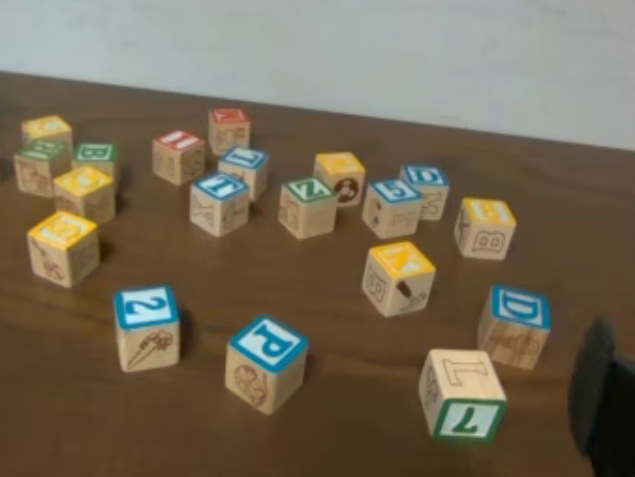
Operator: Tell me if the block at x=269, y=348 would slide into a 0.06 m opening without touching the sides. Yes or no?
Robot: yes
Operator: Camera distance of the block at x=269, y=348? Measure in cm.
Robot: 29.3
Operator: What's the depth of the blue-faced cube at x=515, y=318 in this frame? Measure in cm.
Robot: 32.6
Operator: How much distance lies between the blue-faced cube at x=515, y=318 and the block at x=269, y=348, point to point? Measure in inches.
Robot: 5.4
